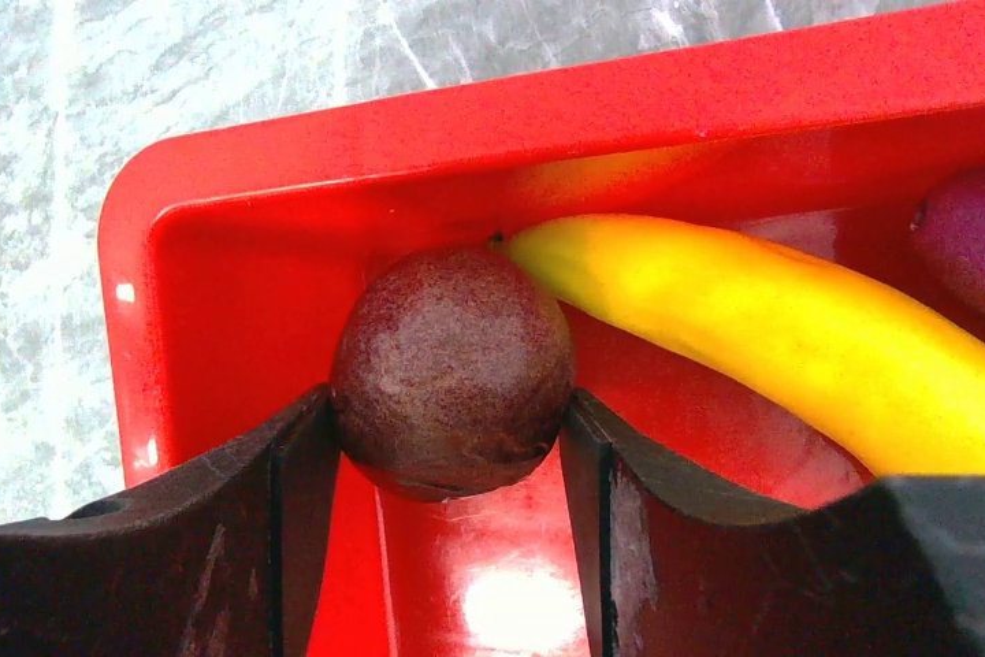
<question>What is the depth value of the banana?</question>
<answer>120 mm</answer>
<question>In the real world, how wide is the dark purple ball?</question>
<answer>51 mm</answer>
<question>Give me the depth of the red tray.</question>
<answer>125 mm</answer>
